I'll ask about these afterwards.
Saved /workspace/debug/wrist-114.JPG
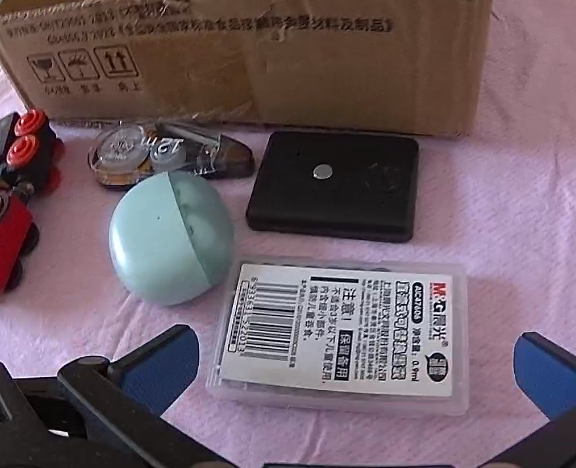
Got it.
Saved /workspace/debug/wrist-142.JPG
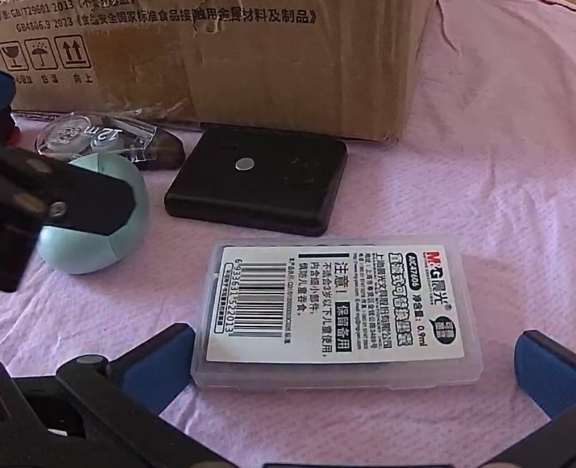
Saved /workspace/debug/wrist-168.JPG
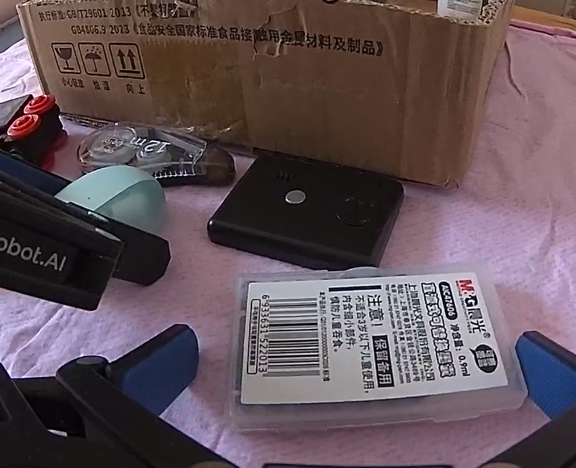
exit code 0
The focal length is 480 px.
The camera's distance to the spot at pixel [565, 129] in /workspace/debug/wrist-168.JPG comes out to 0.233 m.
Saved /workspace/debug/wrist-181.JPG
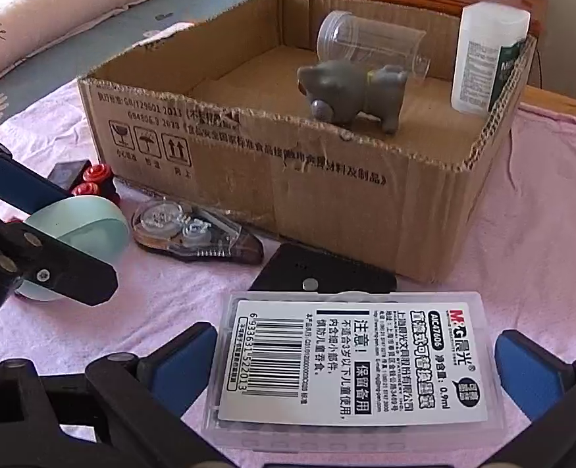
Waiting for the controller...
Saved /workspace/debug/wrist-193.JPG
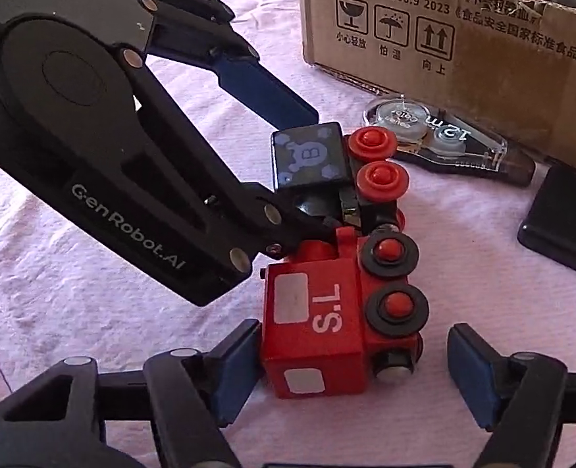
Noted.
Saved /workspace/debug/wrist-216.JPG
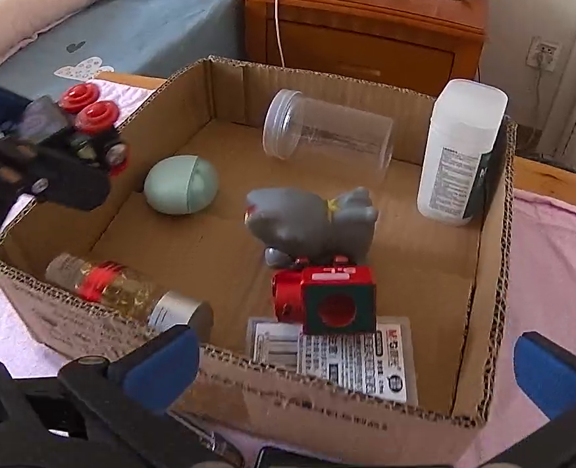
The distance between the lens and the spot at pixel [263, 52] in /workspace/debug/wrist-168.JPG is 0.189 m.
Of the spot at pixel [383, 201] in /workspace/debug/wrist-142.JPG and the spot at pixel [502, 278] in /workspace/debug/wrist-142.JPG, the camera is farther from the spot at pixel [383, 201] in /workspace/debug/wrist-142.JPG.
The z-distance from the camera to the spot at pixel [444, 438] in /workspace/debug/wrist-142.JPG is 0.129 m.
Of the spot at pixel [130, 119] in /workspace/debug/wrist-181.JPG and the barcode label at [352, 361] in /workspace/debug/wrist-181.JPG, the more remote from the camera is the spot at pixel [130, 119] in /workspace/debug/wrist-181.JPG.
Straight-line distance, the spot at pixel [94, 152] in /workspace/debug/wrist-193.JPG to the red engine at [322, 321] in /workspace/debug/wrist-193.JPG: 0.073 m.
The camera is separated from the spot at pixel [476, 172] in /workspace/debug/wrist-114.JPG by 0.203 m.
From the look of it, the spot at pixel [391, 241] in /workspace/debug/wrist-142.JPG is 0.168 m from the camera.
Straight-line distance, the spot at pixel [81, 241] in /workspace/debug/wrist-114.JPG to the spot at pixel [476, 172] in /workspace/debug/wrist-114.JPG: 0.183 m.
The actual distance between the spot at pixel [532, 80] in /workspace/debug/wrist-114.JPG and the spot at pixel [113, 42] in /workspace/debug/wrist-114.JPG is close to 0.213 m.
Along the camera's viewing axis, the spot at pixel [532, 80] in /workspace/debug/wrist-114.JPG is 0.230 m out.
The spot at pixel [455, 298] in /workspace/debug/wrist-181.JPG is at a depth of 0.145 m.
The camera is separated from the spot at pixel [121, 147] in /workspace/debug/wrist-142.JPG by 0.219 m.
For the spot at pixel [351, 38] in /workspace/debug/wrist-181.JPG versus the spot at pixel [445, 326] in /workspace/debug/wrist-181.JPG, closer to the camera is the spot at pixel [445, 326] in /workspace/debug/wrist-181.JPG.
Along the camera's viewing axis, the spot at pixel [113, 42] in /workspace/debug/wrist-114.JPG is 0.202 m out.
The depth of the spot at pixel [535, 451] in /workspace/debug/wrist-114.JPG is 0.058 m.
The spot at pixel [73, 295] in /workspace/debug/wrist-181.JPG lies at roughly 0.170 m from the camera.
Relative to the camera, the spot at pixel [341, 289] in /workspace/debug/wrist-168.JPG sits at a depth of 0.160 m.
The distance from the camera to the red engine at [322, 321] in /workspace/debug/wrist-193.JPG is 0.132 m.
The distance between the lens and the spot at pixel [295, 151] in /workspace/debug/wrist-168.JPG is 0.216 m.
